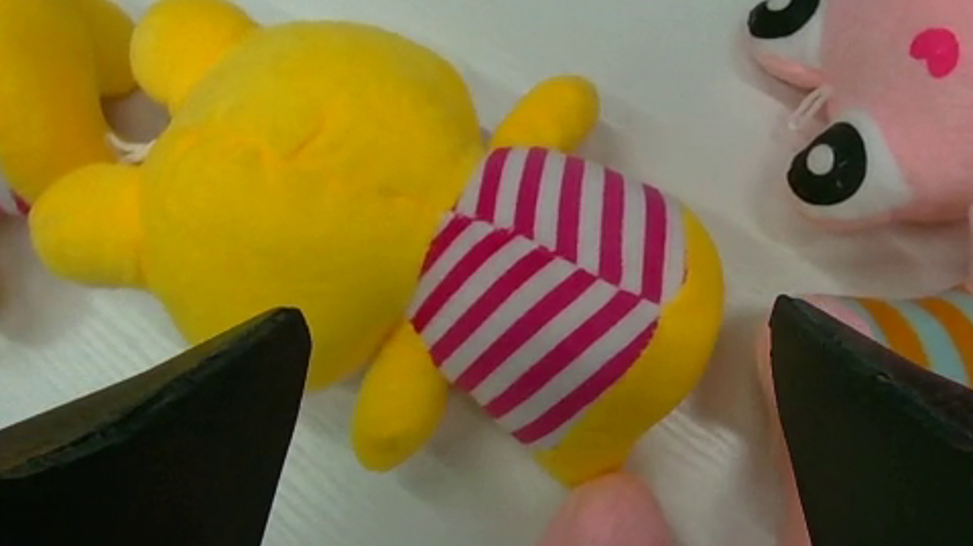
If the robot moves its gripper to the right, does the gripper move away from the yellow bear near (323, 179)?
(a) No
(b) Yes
b
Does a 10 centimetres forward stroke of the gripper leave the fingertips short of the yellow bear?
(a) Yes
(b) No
b
